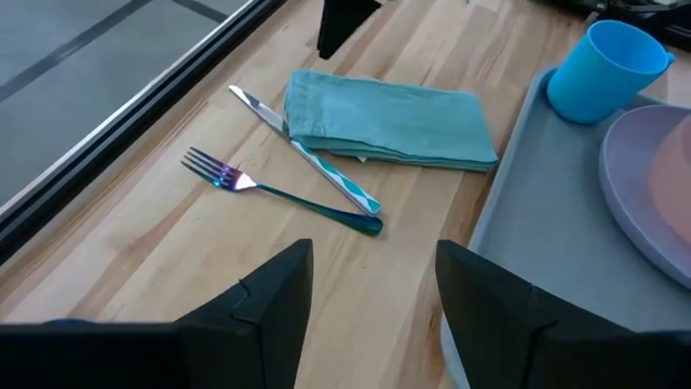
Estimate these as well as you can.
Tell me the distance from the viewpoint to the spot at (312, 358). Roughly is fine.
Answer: Looks like 28 centimeters.
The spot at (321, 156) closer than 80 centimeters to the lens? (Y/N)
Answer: Y
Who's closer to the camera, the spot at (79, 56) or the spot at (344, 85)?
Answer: The spot at (344, 85) sits closer.
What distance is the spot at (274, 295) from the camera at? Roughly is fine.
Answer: It's roughly 7 centimeters from the lens.
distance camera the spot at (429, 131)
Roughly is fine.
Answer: It's about 41 centimeters away.
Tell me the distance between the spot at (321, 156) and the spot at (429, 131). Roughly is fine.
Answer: The distance is about 13 centimeters.
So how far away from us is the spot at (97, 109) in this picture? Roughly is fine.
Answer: 144 centimeters, roughly.
